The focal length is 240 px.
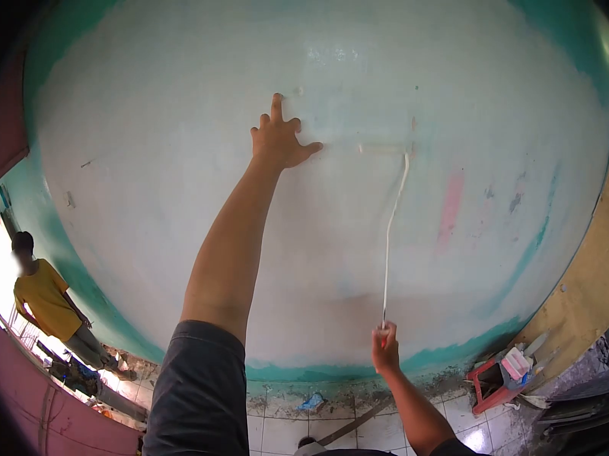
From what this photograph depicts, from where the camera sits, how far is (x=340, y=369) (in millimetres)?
1174

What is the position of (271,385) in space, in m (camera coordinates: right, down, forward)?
(-0.250, 1.079, 1.343)

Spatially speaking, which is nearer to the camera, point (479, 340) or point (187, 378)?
point (187, 378)

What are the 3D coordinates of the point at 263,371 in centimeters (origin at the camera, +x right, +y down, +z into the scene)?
(-27.3, 89.1, 125.0)

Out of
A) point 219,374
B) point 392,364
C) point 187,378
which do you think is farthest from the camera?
point 392,364

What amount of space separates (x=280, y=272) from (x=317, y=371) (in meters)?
0.862

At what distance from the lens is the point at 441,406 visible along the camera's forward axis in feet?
3.425

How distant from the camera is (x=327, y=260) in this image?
2.329ft

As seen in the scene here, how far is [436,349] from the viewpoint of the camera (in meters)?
1.058

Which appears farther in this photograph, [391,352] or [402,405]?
[391,352]

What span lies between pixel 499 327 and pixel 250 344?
1505 mm

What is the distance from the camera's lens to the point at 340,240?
0.663 m

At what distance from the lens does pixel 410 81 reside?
1.346 ft

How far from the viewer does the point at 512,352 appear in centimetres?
80.1

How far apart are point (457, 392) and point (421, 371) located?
37.4 centimetres

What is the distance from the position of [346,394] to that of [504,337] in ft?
4.122

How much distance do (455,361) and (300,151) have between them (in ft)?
5.774

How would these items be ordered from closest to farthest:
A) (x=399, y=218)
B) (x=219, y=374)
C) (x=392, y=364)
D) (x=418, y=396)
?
(x=219, y=374) < (x=418, y=396) < (x=392, y=364) < (x=399, y=218)

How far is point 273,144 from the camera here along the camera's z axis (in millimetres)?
374

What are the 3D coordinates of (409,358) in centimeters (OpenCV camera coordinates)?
(60.5, 76.7, 111.5)

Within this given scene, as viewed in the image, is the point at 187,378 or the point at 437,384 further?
the point at 437,384

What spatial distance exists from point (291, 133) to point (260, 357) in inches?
44.62

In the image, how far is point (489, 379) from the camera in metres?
0.984
